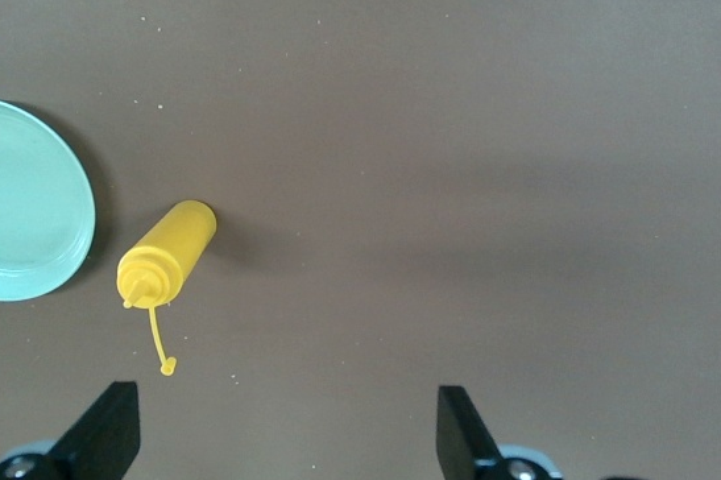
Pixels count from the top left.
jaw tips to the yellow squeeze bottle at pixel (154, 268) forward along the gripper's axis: 20.1 centimeters
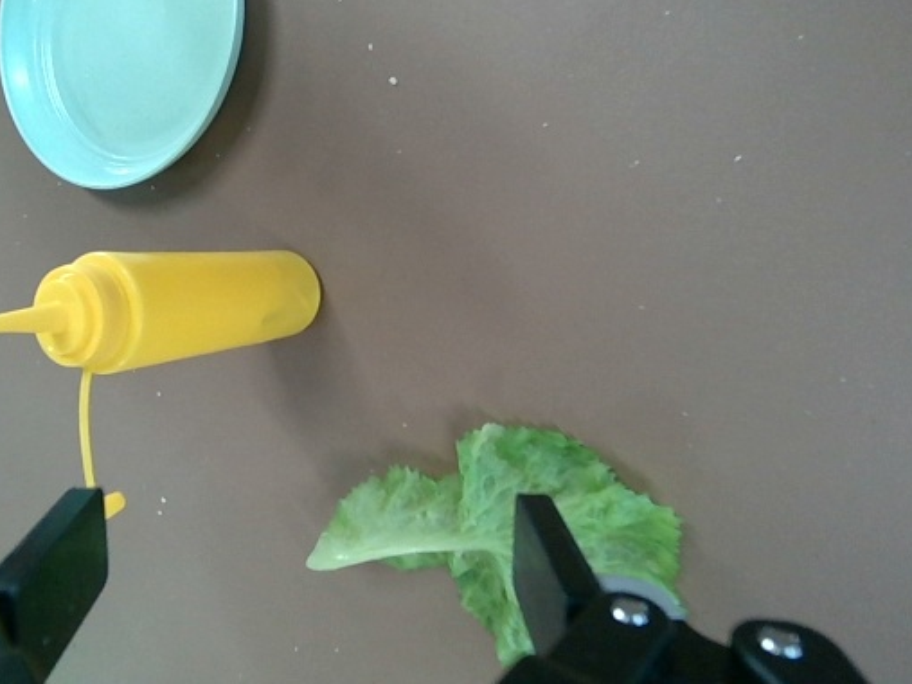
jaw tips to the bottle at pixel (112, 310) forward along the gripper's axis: 9.8 centimeters
